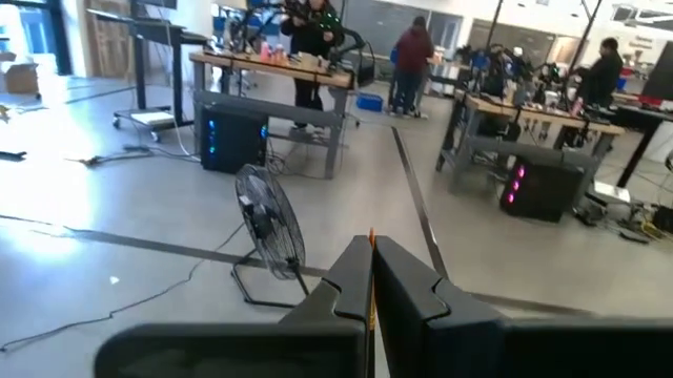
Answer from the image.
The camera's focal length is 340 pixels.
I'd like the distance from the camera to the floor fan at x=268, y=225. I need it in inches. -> 55.6 inches
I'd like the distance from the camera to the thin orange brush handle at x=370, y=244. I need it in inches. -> 3.8 inches
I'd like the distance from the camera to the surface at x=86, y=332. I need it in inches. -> 49.6 inches
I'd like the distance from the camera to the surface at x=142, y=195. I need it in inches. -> 85.8 inches
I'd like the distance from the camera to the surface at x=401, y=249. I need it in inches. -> 3.6 inches
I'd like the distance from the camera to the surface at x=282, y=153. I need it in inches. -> 125.4 inches
